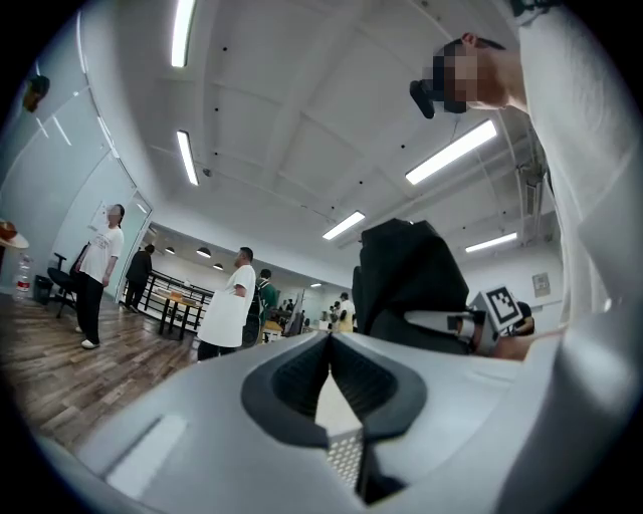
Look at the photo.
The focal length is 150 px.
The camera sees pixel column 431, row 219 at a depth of 298.5 cm.
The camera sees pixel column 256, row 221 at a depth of 381.3 cm.
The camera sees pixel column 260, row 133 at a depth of 206.8 cm.
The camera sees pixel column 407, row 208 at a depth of 288.2 cm.
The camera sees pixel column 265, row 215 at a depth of 395.5 cm.
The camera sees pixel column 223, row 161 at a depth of 259.5 cm.
